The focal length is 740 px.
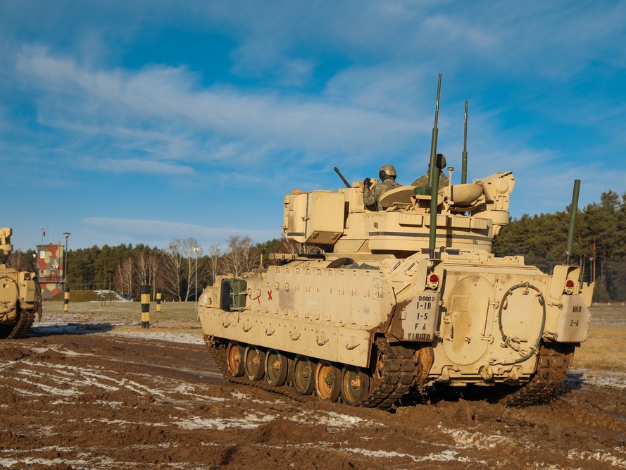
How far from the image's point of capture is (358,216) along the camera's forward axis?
1356 centimetres

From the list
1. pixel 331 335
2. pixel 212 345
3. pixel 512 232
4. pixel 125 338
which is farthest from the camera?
pixel 512 232

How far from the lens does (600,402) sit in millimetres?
12336

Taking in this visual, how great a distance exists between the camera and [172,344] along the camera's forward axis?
22121 millimetres

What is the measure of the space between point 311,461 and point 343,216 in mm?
6651

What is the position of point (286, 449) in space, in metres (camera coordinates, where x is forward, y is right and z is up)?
(8.64, -0.30, -2.49)

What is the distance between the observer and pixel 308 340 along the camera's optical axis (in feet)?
40.8

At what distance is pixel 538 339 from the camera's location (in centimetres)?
1122

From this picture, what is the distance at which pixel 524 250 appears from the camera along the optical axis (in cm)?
4681

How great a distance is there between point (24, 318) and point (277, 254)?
12.5 metres

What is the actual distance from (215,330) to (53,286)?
5471cm

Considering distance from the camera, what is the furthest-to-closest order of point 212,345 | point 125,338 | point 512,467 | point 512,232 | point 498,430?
point 512,232, point 125,338, point 212,345, point 498,430, point 512,467

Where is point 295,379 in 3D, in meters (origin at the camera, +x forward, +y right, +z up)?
(13.44, -0.32, -2.60)

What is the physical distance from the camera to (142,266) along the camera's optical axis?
7699 cm

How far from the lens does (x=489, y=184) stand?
13.6m

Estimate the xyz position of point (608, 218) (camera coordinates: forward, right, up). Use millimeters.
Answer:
(54070, 21498, 1179)

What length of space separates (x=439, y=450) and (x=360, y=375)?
9.40 feet

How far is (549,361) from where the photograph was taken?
11.6 m

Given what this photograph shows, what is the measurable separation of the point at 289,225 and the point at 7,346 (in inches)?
445

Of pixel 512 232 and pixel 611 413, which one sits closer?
pixel 611 413

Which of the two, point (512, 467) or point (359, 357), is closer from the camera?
point (512, 467)

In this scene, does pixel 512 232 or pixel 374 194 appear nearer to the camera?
pixel 374 194

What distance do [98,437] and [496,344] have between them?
18.9 ft
